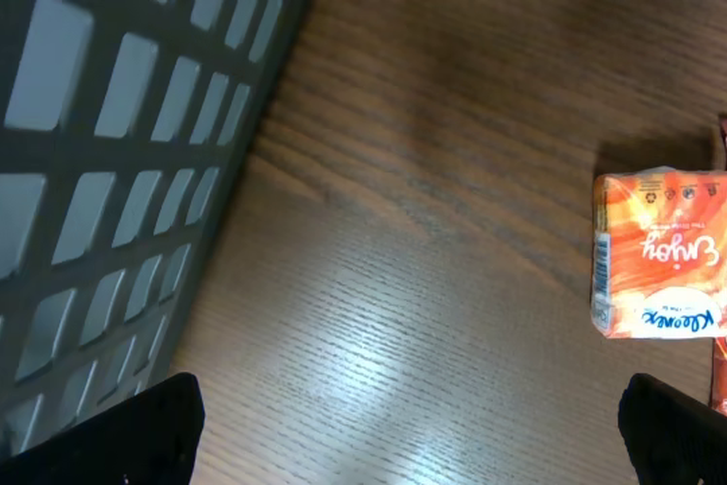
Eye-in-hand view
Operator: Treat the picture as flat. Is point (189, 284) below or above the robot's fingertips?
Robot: In the picture, point (189, 284) is above the robot's fingertips.
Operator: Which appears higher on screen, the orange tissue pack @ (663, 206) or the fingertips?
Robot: The orange tissue pack @ (663, 206) is higher in the image.
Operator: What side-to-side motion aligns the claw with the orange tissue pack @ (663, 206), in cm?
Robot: 11 cm right, more or less.
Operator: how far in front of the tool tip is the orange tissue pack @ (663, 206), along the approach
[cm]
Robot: 11 cm ahead.
